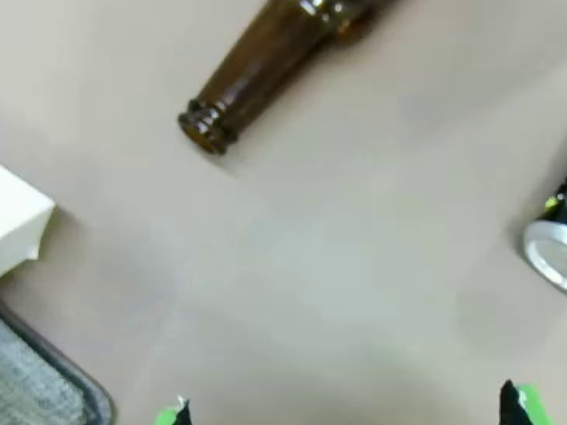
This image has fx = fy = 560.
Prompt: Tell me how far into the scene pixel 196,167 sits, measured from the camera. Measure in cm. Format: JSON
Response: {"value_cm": 24.1}

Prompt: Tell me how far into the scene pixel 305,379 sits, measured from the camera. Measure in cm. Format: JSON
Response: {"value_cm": 21.8}

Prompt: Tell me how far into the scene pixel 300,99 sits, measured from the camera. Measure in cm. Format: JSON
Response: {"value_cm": 25.0}

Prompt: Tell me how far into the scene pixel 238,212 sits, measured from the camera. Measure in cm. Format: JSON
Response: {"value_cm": 23.7}

